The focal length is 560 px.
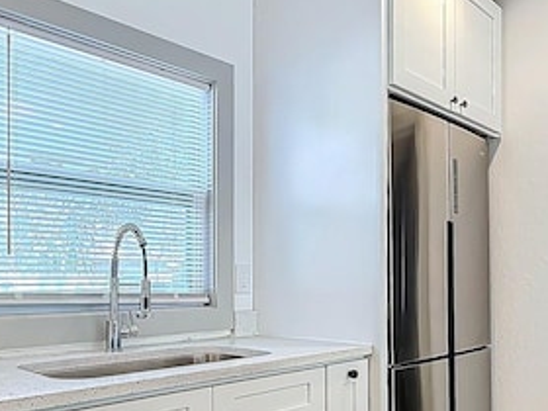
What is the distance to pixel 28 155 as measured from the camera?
2.01m

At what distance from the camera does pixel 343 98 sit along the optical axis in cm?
225

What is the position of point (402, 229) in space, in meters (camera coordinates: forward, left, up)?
(2.13, -0.49, -0.10)

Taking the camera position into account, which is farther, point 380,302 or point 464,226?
point 464,226

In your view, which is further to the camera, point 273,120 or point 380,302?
point 273,120

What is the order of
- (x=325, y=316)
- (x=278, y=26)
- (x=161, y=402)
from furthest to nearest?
(x=278, y=26) → (x=325, y=316) → (x=161, y=402)

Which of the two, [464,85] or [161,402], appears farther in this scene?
[464,85]

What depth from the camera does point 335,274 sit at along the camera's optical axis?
85.8 inches

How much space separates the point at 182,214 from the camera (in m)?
2.41

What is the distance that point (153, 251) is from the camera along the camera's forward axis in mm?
2291

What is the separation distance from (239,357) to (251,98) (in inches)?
48.4

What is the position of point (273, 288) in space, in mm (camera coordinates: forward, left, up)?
(2416, 0, -366)

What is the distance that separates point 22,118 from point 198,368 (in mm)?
1092

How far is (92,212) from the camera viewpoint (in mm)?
2131

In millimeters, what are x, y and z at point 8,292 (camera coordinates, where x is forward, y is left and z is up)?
(1886, 858, -295)

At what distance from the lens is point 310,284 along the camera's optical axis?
2.27m

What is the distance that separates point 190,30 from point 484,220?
5.12 feet

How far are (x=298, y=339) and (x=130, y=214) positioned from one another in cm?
82

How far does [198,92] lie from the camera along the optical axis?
253 cm

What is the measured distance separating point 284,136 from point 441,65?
27.8 inches

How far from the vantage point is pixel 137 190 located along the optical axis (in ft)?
7.45

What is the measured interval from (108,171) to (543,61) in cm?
202

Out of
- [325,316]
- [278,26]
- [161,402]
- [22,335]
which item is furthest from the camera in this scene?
[278,26]
